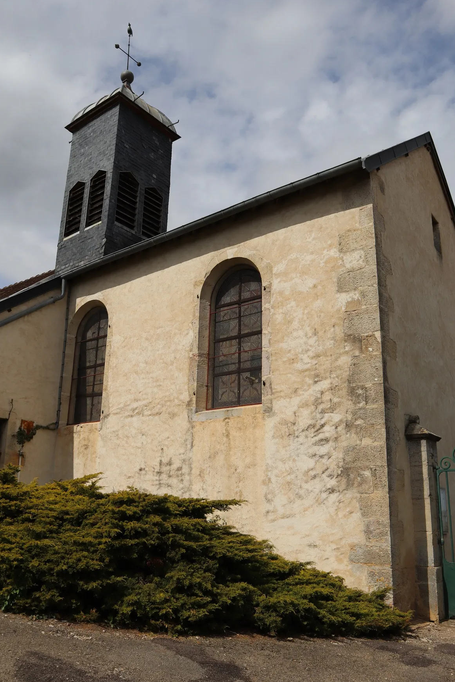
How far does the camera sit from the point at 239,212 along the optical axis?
899 centimetres

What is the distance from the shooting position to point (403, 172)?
30.0ft

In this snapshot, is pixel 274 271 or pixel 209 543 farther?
pixel 274 271

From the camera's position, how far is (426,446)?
7309 millimetres

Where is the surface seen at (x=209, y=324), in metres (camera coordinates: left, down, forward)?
(0.28, -0.26, 9.26)

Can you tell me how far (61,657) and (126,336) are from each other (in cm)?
651

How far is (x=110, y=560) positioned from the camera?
17.5 ft

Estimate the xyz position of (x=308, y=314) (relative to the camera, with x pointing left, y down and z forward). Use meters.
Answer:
(-1.06, -0.36, 7.81)

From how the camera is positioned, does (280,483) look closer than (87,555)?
No

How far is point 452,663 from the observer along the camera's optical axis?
5.01 m

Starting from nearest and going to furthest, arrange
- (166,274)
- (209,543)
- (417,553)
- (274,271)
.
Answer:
(209,543), (417,553), (274,271), (166,274)

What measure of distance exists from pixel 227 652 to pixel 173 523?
4.45 feet

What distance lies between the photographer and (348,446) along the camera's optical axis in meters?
6.98

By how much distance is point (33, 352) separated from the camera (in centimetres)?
1076

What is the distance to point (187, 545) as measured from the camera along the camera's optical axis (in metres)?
5.62

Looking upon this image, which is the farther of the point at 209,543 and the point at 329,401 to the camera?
the point at 329,401

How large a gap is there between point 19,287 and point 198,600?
33.9 ft

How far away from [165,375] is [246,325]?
60.3 inches

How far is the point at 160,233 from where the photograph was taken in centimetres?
1373

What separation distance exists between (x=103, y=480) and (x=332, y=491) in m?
4.19

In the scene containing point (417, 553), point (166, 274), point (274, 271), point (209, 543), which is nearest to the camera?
point (209, 543)

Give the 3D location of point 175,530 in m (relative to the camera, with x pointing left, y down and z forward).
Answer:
(0.51, 1.86, 5.81)

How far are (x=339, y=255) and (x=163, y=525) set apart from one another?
4108 mm
